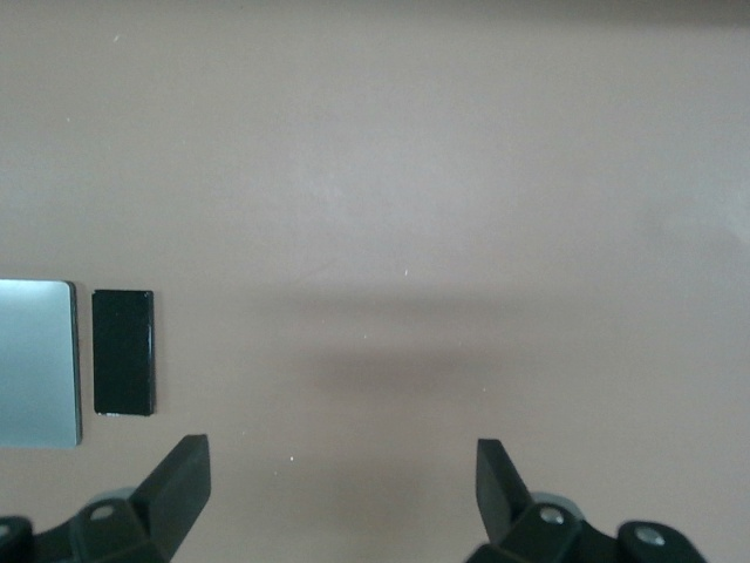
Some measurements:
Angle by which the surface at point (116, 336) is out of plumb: 90 deg
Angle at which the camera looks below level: 84 deg
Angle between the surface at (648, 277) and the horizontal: 0 deg
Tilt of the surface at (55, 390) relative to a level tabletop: 1 deg
